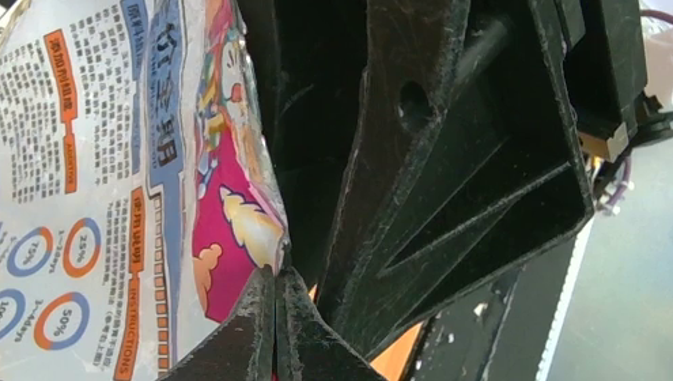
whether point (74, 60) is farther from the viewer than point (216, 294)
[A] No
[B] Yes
[B] Yes

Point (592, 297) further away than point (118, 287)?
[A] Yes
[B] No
[A] Yes

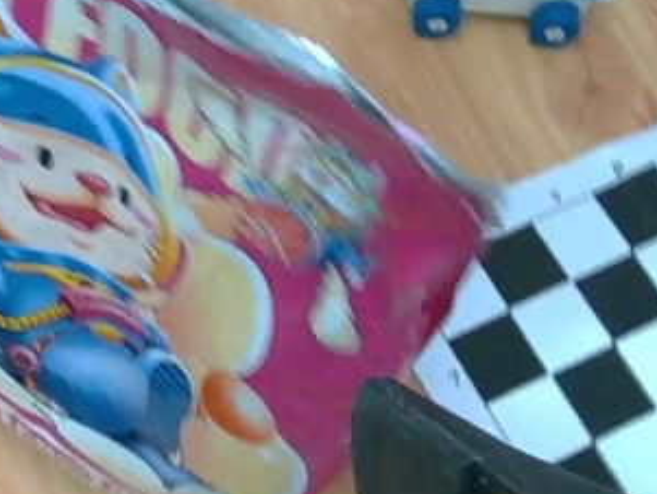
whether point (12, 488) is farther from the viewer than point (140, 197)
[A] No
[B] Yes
[B] Yes

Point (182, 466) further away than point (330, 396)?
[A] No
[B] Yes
[B] Yes

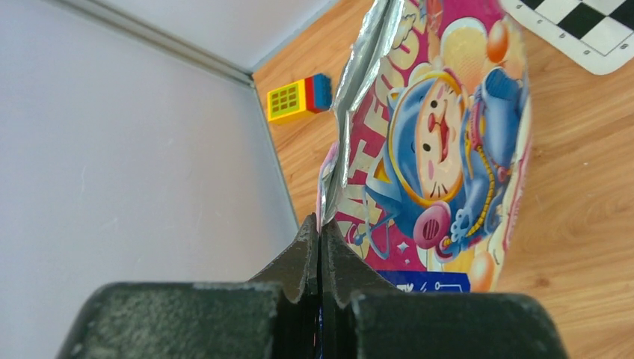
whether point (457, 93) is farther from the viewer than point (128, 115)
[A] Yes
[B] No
[B] No

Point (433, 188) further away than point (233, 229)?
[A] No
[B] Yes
[A] No

